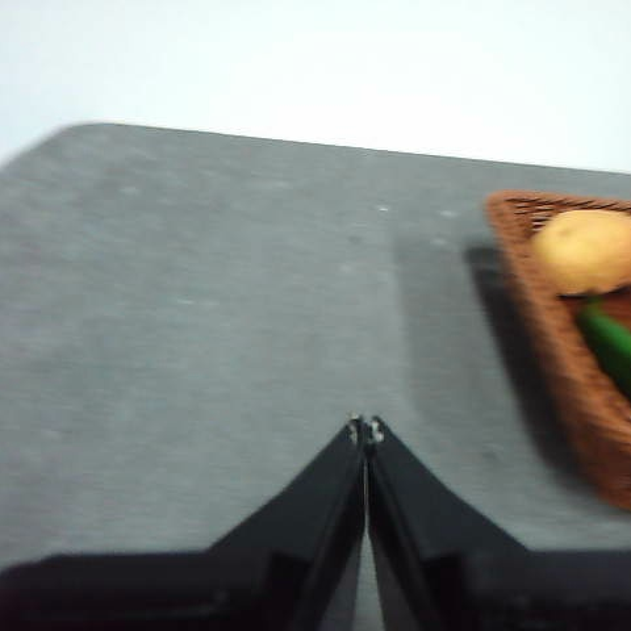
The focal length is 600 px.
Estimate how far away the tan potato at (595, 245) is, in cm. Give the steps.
True size ~ 5.8 cm
Opposite edges: (595, 210), (595, 293)
Size in pixels = 293 - 210 = 83 px
Distance = focal length * true size / size in pixels = 600 * 5.8 / 83 = 41.9 cm
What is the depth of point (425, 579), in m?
0.071
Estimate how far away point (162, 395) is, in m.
0.313
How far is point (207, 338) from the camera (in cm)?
35.9
